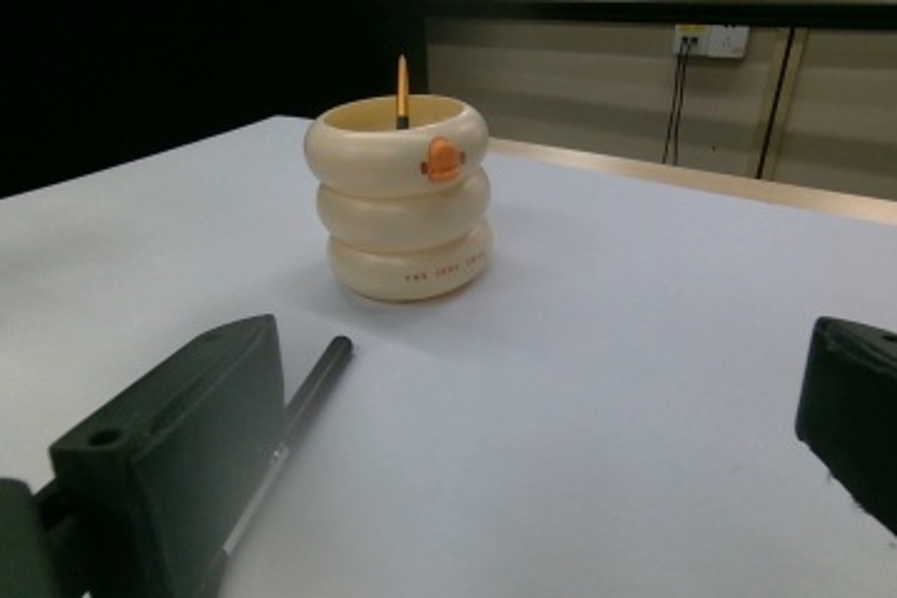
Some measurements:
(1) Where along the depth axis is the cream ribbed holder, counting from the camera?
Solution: Approximately 0.272 metres.
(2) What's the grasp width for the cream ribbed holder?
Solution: Close to 0.096 metres.
